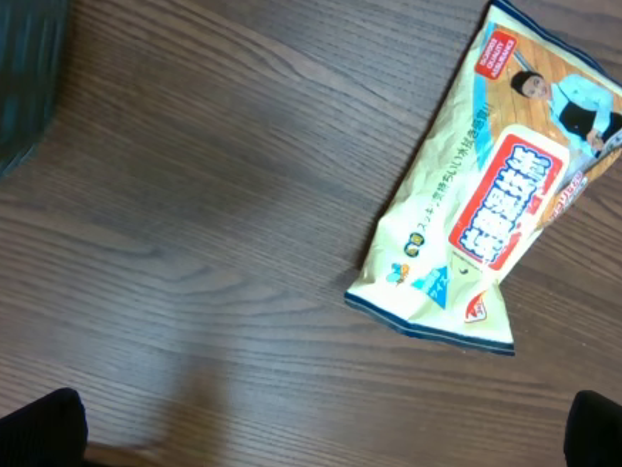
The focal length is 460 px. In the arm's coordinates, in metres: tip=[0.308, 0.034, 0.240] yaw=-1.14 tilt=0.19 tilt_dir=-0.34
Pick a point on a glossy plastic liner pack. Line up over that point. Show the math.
Glossy plastic liner pack: pixel (537, 123)
Going straight down, the gripper lands at: (272, 189)
Error right in the picture ≈ 0.173 m
Error up in the picture ≈ 0.048 m
Picture right, in the arm's axes = (cos(yaw), sin(yaw)) = (cos(-1.14), sin(-1.14)) = (0.418, -0.909)
Picture up, in the arm's axes = (-sin(yaw), cos(yaw)) = (0.909, 0.418)
Move = error right × picture right + error up × picture up = 0.173 × (0.418, -0.909) + 0.048 × (0.909, 0.418) = (0.116, -0.137) m
Target = tip + move = (0.308, 0.034) + (0.116, -0.137) = (0.424, -0.103) m
Distance to move = √(0.116² + (-0.137)²) = 0.180 m
Already lined up (within 0.02 m)? 0.180 ≥ 0.02, so no
